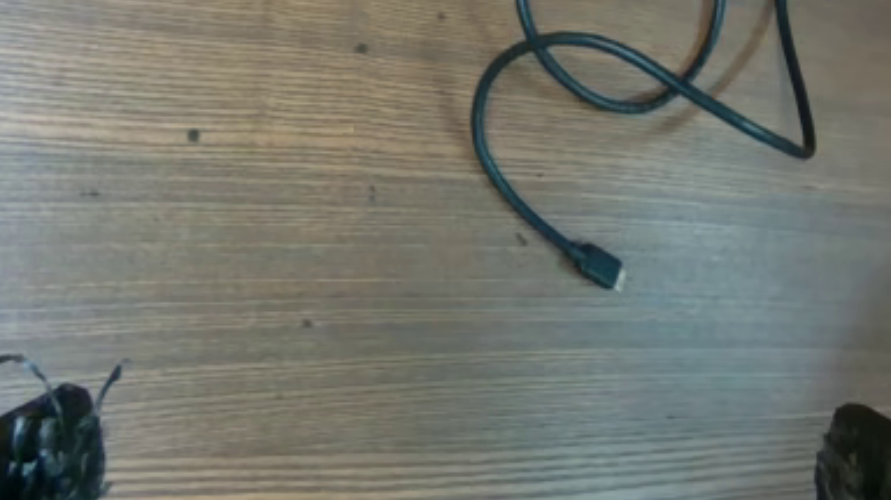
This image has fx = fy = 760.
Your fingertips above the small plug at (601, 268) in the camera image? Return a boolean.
False
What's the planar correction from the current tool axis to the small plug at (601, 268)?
6.2 centimeters right; 13.1 centimeters down
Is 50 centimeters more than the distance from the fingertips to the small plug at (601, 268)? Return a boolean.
True
